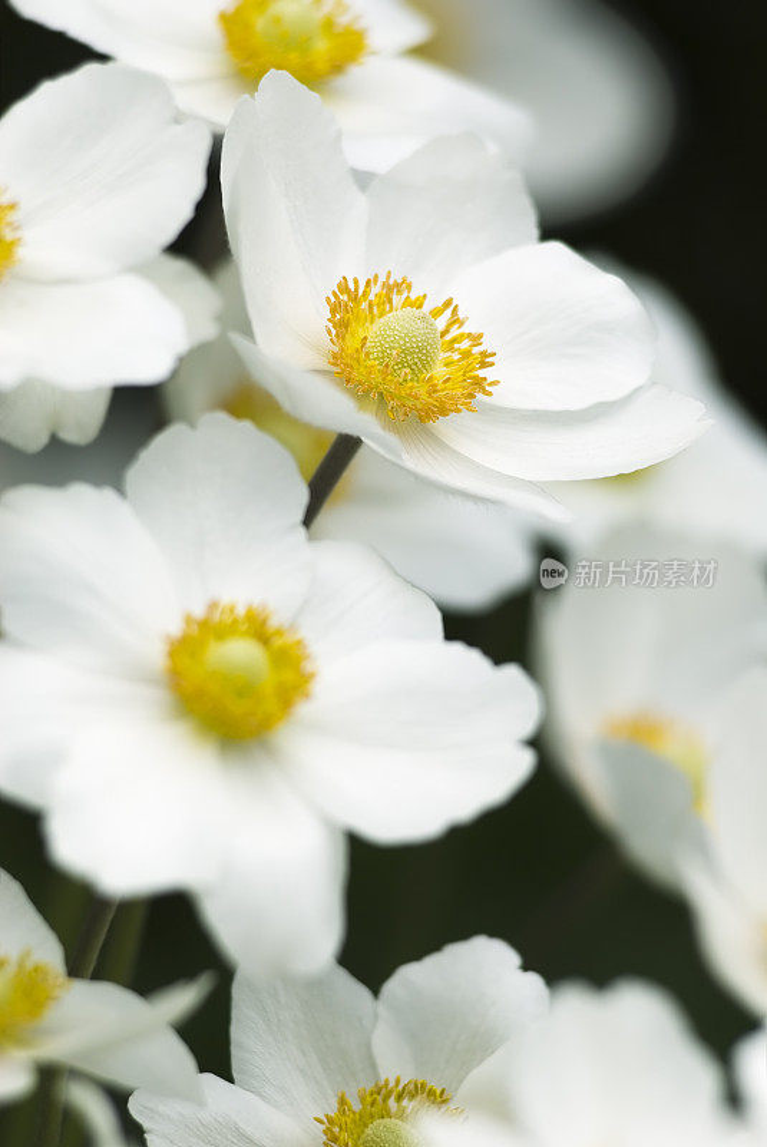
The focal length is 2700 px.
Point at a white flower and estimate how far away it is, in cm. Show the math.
Pixel: (433, 310)
Edges: (222, 164), (657, 460)
Size in the image = √((657 − 222)² + (460 − 164)²) = 526 px
Real size ≈ 5.3 cm
Depth = focal length × real size ÷ size in the image = 2700 × 5.3 ÷ 526 = 27.2 cm
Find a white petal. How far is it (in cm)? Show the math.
Pixel: (290, 215)
Edges: (278, 72), (304, 367)
Size in the image = √((304 − 278)² + (367 − 72)²) = 296 px
Real size ≈ 2.9 cm
Depth = focal length × real size ÷ size in the image = 2700 × 2.9 ÷ 296 = 26.5 cm
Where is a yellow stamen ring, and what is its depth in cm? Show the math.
Pixel: (405, 350)
Edges: (327, 300), (486, 394)
Size in the image = √((486 − 327)² + (394 − 300)²) = 185 px
Real size ≈ 1.8 cm
Depth = focal length × real size ÷ size in the image = 2700 × 1.8 ÷ 185 = 26.3 cm
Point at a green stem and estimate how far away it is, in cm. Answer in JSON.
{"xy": [330, 473], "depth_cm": 25.8}
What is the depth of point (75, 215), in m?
0.259
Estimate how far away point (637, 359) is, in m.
0.273
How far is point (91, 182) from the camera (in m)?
0.259
